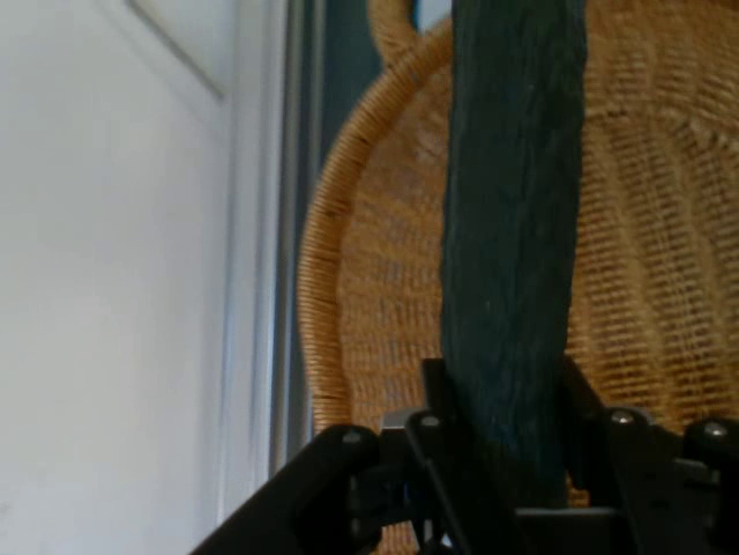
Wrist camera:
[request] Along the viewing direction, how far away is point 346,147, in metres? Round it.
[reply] 0.35 metres or so.
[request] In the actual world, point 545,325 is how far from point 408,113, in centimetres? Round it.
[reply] My estimate is 22 centimetres.
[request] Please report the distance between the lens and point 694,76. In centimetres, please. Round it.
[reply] 31 centimetres, roughly.
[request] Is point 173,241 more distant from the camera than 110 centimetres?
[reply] No
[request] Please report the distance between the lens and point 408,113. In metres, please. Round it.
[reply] Looks like 0.35 metres.
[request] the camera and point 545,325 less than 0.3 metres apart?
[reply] Yes
